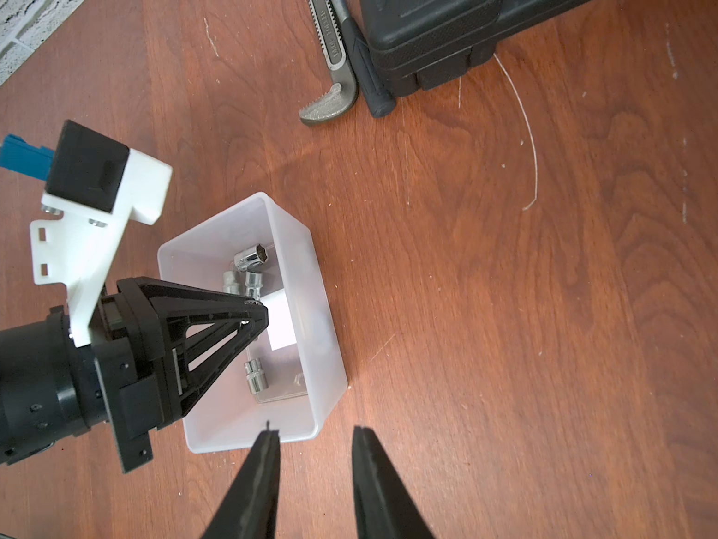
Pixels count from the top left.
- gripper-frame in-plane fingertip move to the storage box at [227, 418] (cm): 7.4 to the left, then 12.2 down
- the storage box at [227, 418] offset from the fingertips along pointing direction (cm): 11.2
